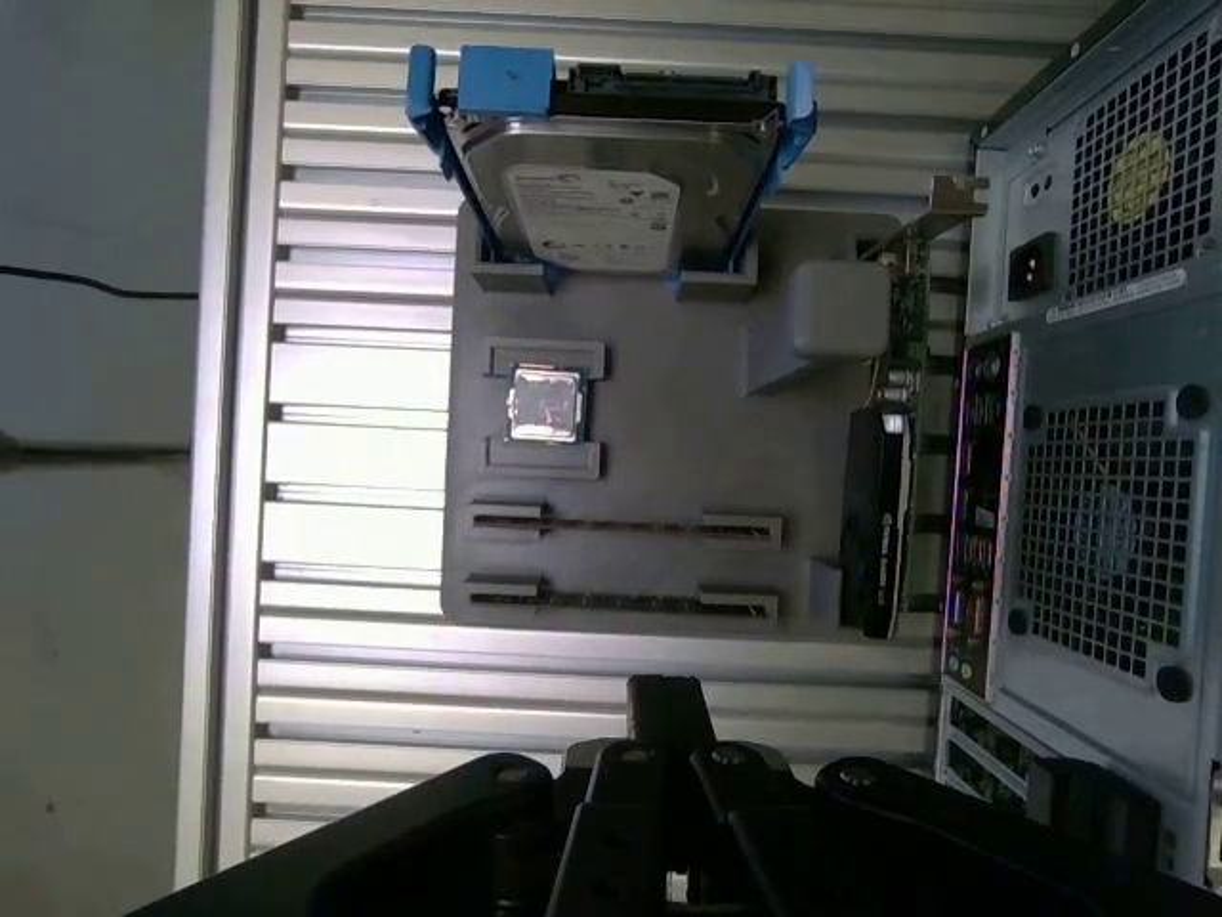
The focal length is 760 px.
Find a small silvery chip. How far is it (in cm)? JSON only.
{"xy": [545, 405], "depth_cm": 35.1}
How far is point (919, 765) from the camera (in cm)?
37.0
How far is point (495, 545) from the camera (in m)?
0.36
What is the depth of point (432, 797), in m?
0.10
